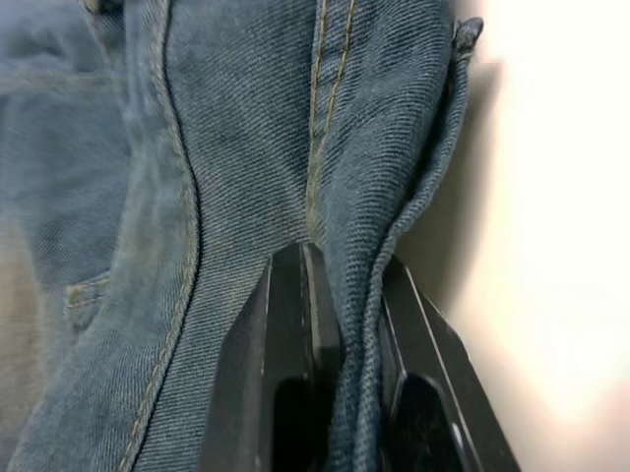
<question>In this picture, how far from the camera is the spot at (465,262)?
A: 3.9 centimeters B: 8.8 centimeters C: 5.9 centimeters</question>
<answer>B: 8.8 centimeters</answer>
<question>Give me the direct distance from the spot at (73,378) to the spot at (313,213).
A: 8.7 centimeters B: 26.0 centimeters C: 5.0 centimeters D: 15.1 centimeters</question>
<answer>A: 8.7 centimeters</answer>
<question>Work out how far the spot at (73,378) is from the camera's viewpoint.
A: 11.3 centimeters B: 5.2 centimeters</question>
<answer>A: 11.3 centimeters</answer>
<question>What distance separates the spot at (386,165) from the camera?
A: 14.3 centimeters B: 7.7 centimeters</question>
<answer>B: 7.7 centimeters</answer>
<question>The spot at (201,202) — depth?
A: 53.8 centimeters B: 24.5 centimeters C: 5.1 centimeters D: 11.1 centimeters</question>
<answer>D: 11.1 centimeters</answer>
